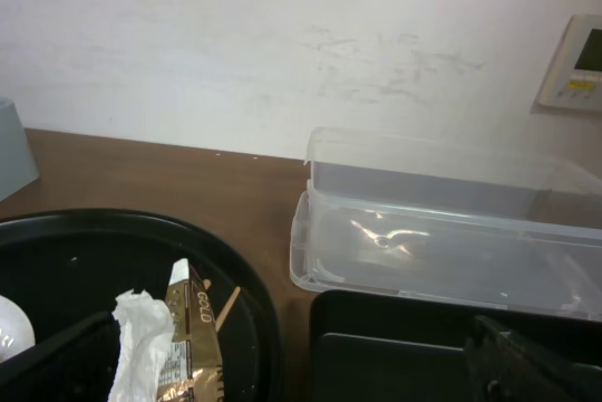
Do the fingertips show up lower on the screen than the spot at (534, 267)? yes
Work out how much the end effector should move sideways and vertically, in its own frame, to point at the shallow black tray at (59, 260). 22.7 centimeters left, 12.9 centimeters down
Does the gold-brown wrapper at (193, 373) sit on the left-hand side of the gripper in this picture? yes
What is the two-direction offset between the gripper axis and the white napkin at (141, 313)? 9.2 centimeters left, 8.4 centimeters down
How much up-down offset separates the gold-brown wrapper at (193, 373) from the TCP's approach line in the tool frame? 11.7 centimeters down
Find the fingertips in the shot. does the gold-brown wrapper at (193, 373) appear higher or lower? lower
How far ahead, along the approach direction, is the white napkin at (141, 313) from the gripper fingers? approximately 10.0 centimeters
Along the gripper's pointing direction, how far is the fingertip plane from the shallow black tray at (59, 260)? approximately 22.2 centimeters
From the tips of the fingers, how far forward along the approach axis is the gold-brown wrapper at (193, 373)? approximately 8.4 centimeters
